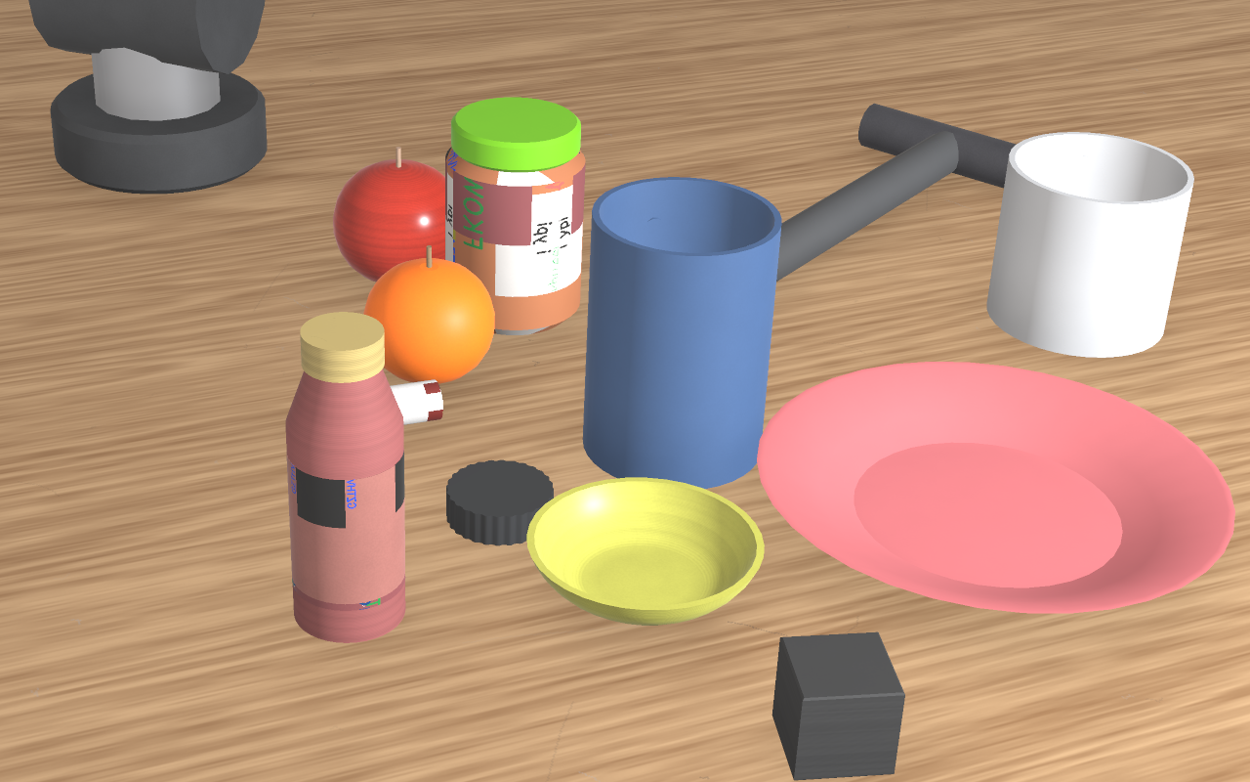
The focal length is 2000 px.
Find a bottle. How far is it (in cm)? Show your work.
Location: (346, 484)
Endpoints: (340, 312), (351, 642)
Span in the image = √((351 − 340)² + (642 − 312)²) = 330 px
True span ≈ 12.8 cm
Depth = focal length × true span ÷ span in the image = 2000 × 12.8 ÷ 330 = 77.6 cm
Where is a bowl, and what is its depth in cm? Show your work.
Location: (645, 549)
Endpoints: (529, 551), (763, 551)
Span in the image = 763 − 529 = 234 px
True span ≈ 9.2 cm
Depth = focal length × true span ÷ span in the image = 2000 × 9.2 ÷ 234 = 78.6 cm
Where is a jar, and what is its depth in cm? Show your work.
Location: (518, 208)
Endpoints: (515, 98), (515, 334)
Span in the image = 334 − 98 = 236 px
True span ≈ 11.5 cm
Depth = focal length × true span ÷ span in the image = 2000 × 11.5 ÷ 236 = 97.5 cm
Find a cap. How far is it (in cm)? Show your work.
Location: (496, 500)
Endpoints: (446, 502), (546, 502)
Span in the image = 546 − 446 = 100 px
True span ≈ 4.1 cm
Depth = focal length × true span ÷ span in the image = 2000 × 4.1 ÷ 100 = 82.0 cm
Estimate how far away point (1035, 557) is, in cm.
82.7
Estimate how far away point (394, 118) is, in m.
1.224
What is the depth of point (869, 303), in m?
1.033
